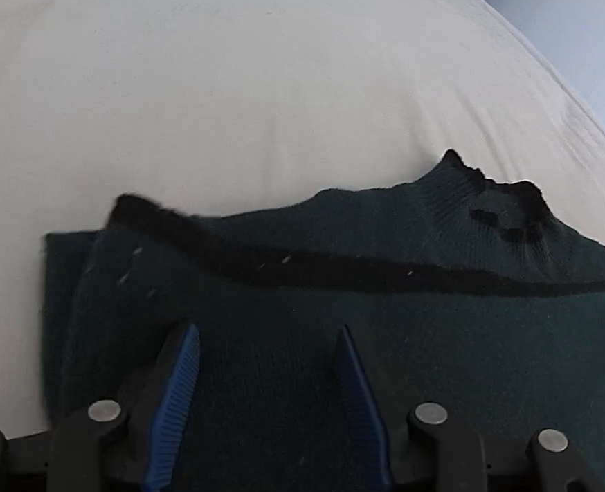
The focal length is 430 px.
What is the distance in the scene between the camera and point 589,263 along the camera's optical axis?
0.267 m

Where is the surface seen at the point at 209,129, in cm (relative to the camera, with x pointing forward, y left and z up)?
(19.7, 4.5, 5.6)

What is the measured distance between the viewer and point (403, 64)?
0.355 meters

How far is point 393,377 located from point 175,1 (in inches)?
11.79

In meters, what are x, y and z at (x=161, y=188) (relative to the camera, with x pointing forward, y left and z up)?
(0.163, 0.056, 0.023)

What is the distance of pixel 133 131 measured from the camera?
175 millimetres

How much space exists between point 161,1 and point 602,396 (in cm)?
38.5

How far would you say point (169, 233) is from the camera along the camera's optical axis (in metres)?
0.134

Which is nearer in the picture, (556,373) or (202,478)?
(202,478)

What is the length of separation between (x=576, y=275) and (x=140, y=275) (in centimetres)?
27.0

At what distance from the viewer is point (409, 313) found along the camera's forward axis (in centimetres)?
16.3

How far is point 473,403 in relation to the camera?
148mm

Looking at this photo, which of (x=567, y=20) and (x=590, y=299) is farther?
(x=567, y=20)

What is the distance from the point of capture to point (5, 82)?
15.9 cm

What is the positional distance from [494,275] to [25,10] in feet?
1.050

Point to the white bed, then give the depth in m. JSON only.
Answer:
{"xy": [58, 76], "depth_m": 0.177}

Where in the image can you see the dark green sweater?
(408,360)

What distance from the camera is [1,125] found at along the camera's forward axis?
14.6cm
